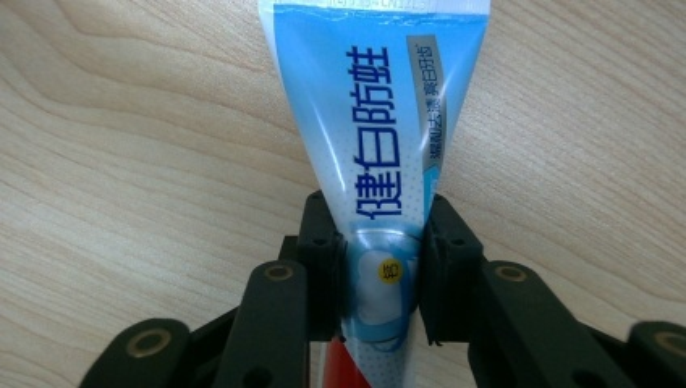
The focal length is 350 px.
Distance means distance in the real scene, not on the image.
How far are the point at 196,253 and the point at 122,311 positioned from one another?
0.04 meters

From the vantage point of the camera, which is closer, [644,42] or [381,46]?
[381,46]

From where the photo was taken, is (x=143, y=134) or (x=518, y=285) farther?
(x=143, y=134)

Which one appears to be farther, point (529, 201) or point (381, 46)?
point (529, 201)

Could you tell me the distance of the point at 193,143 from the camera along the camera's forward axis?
0.12m

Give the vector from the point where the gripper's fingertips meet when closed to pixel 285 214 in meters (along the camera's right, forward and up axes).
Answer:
(-0.028, 0.007, 0.000)

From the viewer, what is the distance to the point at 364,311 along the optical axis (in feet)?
0.26

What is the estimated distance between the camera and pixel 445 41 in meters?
0.08

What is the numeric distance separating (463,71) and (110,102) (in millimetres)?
110

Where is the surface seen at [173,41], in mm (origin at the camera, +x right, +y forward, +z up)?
(-53, 111, 48)

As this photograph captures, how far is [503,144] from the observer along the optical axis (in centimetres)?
11.3

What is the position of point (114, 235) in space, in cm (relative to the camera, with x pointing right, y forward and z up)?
(-8.1, 12.4, -1.5)

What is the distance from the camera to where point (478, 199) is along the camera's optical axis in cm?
11.6

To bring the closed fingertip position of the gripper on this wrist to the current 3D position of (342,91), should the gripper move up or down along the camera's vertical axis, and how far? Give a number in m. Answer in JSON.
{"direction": "up", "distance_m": 0.028}

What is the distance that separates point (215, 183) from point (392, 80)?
7.2 cm

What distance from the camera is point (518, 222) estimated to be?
117mm

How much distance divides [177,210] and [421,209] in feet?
0.28

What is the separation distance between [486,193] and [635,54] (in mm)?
60

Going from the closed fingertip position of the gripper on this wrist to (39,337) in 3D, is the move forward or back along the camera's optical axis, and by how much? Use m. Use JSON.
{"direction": "forward", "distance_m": 0.020}

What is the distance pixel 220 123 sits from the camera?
115 mm

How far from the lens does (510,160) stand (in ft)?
0.37

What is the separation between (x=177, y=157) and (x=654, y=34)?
15.3 cm

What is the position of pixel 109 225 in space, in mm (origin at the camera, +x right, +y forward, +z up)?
(-82, 123, -11)

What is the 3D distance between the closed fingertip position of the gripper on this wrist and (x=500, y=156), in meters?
0.05

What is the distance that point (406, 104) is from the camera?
0.07 meters
